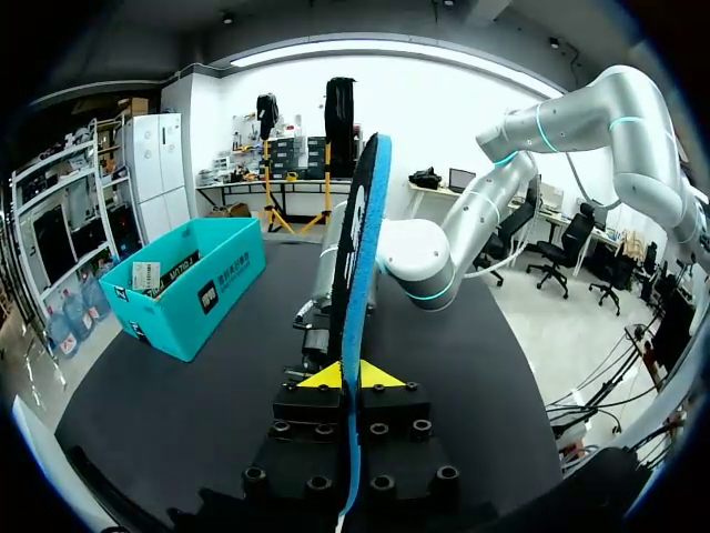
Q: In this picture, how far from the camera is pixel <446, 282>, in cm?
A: approx. 34.8 centimetres
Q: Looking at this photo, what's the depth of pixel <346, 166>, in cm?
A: approx. 228.4 centimetres
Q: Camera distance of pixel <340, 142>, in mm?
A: approx. 2014 millimetres
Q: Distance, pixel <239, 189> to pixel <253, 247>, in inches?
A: approx. 127.4 inches
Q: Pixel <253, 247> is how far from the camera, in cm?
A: approx. 59.8 centimetres
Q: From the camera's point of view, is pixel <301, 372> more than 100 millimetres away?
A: yes
